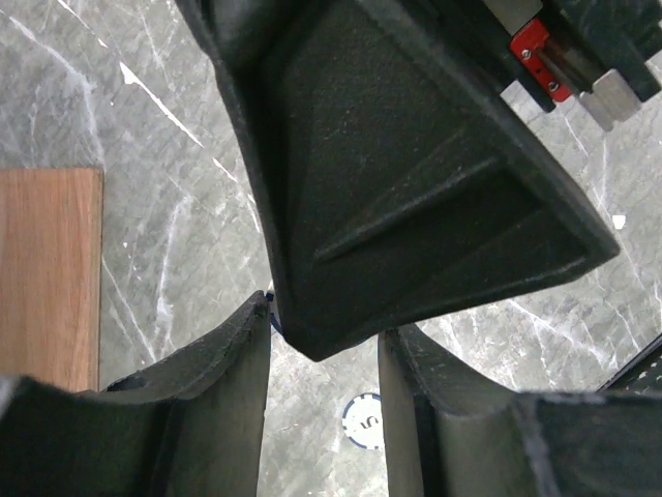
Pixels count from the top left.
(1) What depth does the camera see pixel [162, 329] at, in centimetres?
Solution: 35.8 centimetres.
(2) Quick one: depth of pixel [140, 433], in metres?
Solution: It's about 0.050 metres away.
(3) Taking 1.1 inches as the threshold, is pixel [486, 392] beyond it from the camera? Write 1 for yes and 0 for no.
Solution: 1
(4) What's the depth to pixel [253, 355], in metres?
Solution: Approximately 0.107 metres.
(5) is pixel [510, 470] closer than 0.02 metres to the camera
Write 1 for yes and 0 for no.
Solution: 0
